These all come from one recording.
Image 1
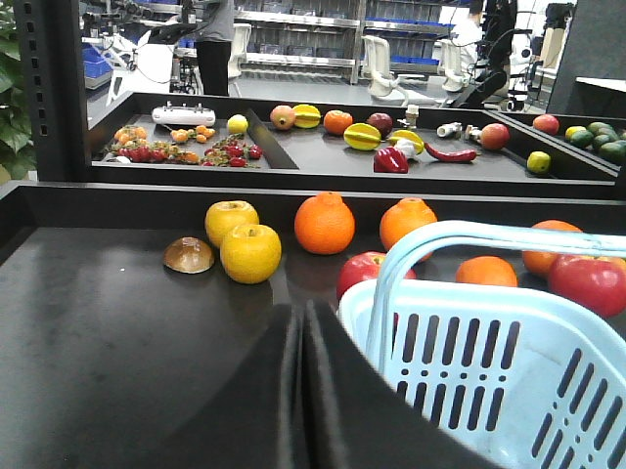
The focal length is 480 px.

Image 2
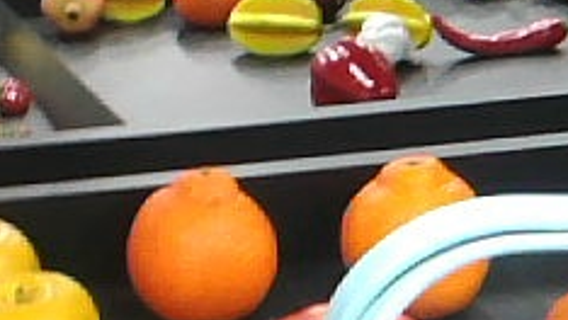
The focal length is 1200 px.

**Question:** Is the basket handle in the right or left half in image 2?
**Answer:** Right.

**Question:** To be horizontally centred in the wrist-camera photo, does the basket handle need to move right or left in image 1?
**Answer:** Left.

